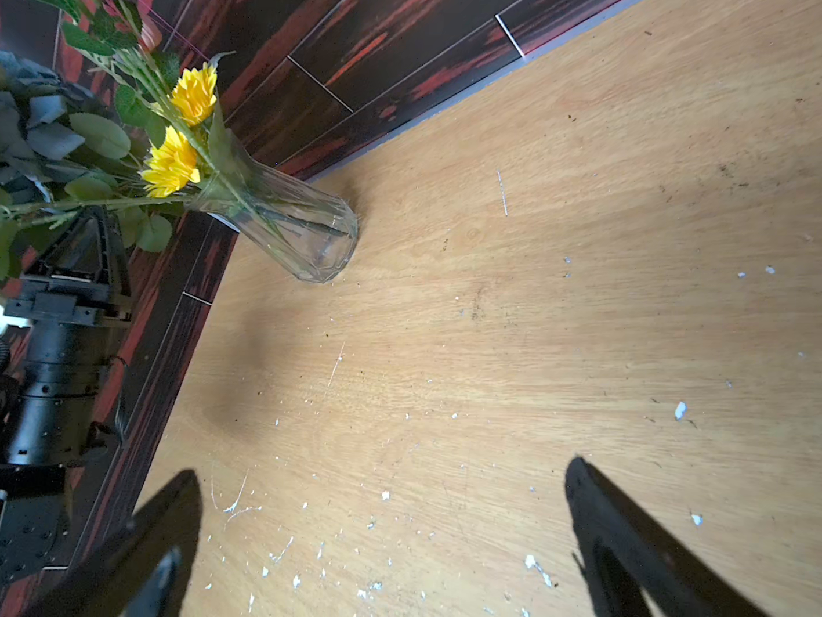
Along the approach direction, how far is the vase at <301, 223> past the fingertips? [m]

0.352 metres

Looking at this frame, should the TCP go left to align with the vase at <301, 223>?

Yes

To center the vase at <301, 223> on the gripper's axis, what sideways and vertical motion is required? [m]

Left 0.088 metres / down 0.070 metres

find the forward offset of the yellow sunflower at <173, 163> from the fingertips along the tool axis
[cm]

30.8 centimetres

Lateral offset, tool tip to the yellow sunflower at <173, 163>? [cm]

Left 19.6 centimetres

